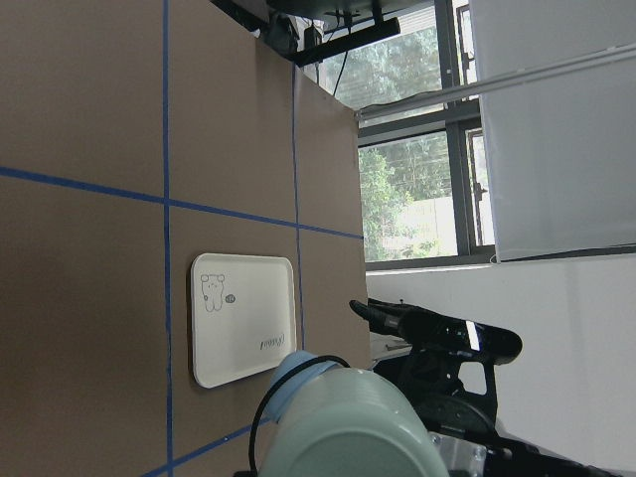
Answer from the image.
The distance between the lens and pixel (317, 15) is 1142mm.
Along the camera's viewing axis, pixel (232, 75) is 898mm out.
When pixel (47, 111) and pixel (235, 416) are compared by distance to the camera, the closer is pixel (47, 111).
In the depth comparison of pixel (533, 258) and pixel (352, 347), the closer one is pixel (352, 347).
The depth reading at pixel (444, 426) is 323mm.
